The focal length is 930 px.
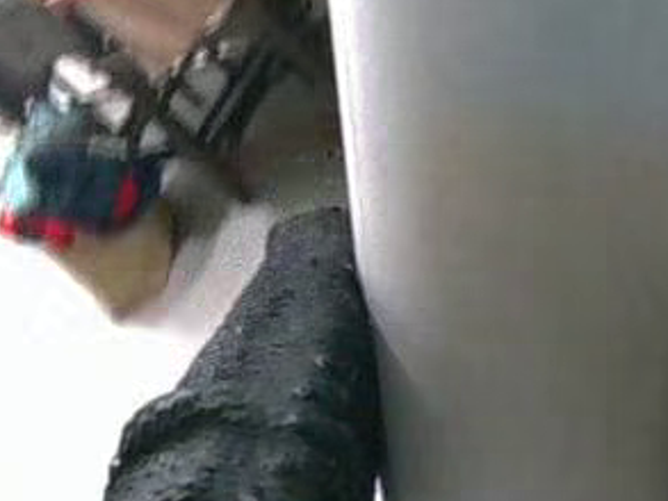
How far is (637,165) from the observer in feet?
0.20

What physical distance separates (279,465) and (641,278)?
0.03 meters

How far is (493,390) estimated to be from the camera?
72 millimetres

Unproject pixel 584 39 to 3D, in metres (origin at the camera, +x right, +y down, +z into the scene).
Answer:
(0.016, -0.014, 0.058)

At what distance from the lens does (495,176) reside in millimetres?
64

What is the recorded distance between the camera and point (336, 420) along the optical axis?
2.72 inches

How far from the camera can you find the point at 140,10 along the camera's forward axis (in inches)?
46.27

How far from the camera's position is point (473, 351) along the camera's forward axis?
2.81 inches

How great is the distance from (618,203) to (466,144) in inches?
0.45

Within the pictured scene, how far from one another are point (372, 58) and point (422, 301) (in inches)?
0.75

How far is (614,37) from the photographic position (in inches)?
2.29

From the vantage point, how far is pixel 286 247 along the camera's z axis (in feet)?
0.29

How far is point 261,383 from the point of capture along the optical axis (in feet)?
0.22

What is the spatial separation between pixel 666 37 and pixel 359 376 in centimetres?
3.6

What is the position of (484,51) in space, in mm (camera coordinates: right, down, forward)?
(10, -13, 60)

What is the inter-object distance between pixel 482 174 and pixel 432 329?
1.4 centimetres

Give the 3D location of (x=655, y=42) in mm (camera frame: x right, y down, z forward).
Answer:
(21, -14, 59)
